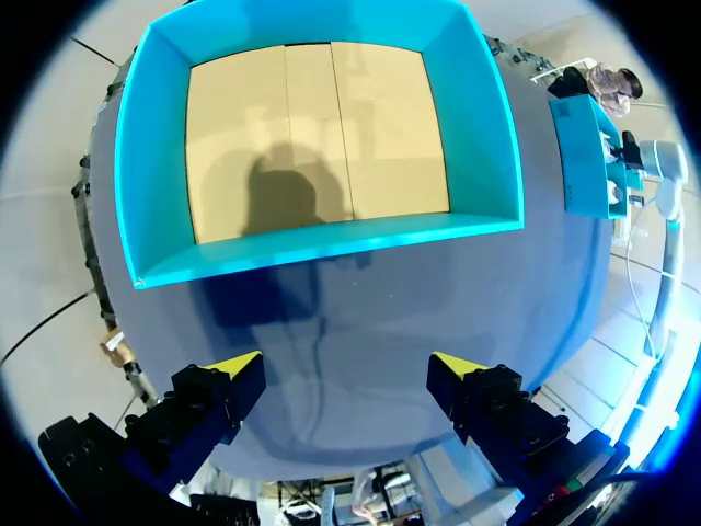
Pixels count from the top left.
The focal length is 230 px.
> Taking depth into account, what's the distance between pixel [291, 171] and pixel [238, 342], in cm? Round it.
25 centimetres
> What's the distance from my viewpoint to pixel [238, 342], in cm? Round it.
31 centimetres
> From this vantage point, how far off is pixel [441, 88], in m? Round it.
0.24 metres
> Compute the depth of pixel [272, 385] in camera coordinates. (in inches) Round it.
13 inches
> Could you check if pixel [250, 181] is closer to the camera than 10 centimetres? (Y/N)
N
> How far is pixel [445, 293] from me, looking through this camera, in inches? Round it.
14 inches
